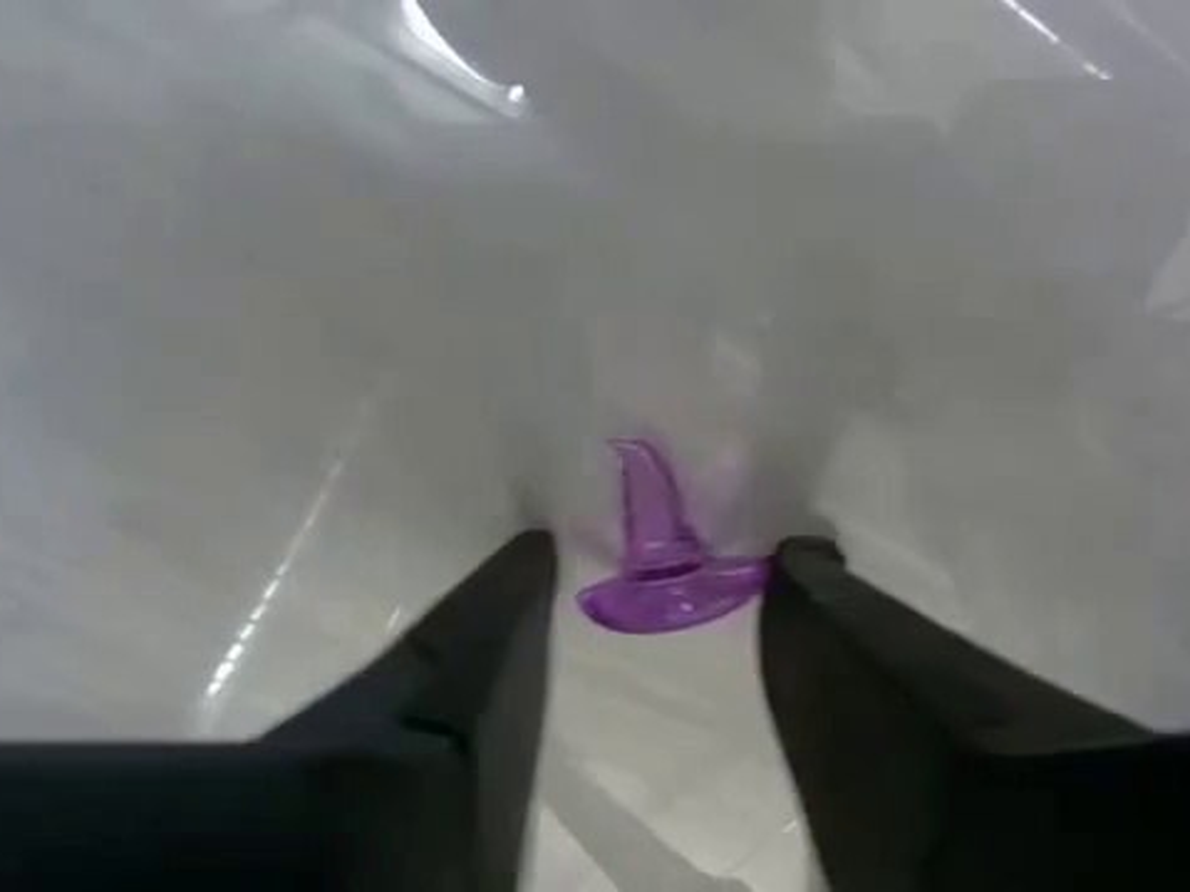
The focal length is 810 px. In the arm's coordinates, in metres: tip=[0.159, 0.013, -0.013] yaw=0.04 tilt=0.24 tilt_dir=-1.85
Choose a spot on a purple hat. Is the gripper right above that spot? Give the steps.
Purple hat: at (655, 551)
Going straight down, the gripper lands at: (673, 577)
Error right in the picture: about -0.003 m
Error up in the picture: about 0.008 m
Picture right, in the arm's axes = (cos(yaw), sin(yaw)) = (cos(0.04), sin(0.04)) = (0.999, 0.040)
Picture up, in the arm's axes = (-sin(yaw), cos(yaw)) = (-0.040, 0.999)
Move = error right * picture right + error up * picture up = -0.003 * (0.999, 0.040) + 0.008 * (-0.040, 0.999) = (-0.003, 0.008) m
Target = tip + move = (0.159, 0.013) + (-0.003, 0.008) = (0.156, 0.021) m
Length of the move = sqrt((-0.003)^2 + 0.008^2) = 0.009 m
Lined up (within 0.02 m)? 0.009 < 0.02, so yes
